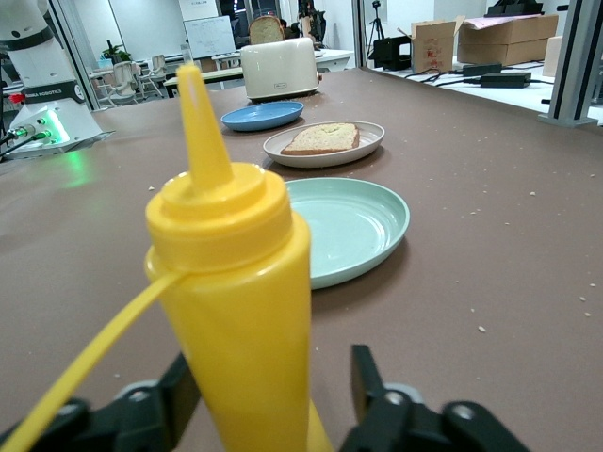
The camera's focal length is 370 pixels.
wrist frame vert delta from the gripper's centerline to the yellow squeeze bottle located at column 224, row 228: up 6.8cm
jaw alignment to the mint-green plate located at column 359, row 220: right 6.9cm, up 4.2cm
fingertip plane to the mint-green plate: 21.4cm
